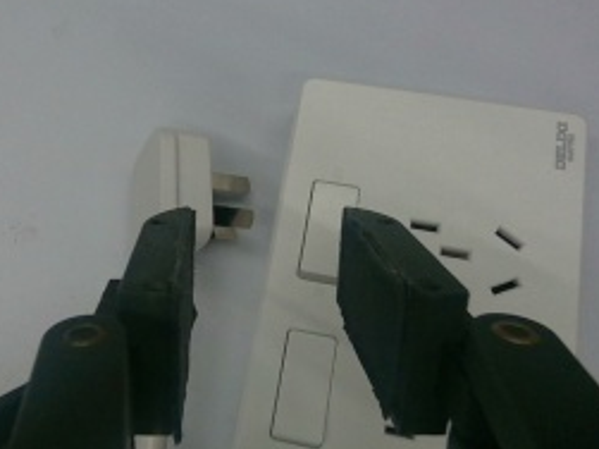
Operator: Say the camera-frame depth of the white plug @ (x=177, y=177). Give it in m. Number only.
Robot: 0.144
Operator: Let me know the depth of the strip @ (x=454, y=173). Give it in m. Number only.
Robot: 0.159
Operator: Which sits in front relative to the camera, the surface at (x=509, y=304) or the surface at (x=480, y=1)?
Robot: surface at (x=509, y=304)
